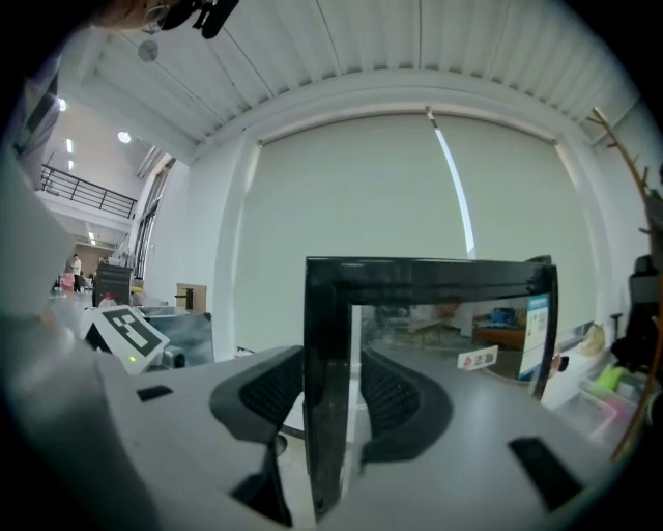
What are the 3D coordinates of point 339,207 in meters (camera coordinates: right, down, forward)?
(0.041, -0.411, 1.035)

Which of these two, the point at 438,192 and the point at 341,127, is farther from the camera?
the point at 341,127

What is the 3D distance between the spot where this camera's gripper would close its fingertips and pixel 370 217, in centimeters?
97.6

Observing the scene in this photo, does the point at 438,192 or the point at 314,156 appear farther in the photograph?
the point at 314,156

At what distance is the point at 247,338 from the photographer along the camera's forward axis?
1128 mm

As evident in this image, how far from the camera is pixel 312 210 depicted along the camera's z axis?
108.9 centimetres

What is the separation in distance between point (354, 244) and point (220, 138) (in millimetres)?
1960

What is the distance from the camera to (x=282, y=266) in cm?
110.2

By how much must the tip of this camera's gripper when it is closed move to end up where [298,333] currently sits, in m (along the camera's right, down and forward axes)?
(-0.229, 0.397, 0.908)

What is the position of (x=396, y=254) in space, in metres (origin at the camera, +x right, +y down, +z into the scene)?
(0.379, -0.079, 0.905)

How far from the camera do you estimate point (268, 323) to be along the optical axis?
1086mm

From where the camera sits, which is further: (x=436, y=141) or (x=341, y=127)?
(x=341, y=127)

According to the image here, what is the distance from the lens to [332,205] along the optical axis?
3.452 feet

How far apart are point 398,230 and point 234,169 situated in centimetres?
146.1

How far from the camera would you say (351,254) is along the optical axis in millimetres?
978

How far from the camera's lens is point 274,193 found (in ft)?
3.982

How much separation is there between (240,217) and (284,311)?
37.00 inches

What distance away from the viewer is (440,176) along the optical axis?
0.868 meters

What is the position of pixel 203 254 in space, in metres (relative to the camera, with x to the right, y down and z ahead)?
(-1.083, -0.110, 1.086)

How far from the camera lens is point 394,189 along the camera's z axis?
94.8cm

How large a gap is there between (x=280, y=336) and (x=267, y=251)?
25.36 inches

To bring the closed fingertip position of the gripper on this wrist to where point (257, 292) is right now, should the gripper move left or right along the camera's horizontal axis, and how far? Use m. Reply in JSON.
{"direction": "left", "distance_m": 0.582}

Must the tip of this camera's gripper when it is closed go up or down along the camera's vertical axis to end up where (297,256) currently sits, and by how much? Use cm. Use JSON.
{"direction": "up", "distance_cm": 13.0}

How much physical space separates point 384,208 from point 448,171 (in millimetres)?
568

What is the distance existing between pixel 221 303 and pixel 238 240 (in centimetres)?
56.0
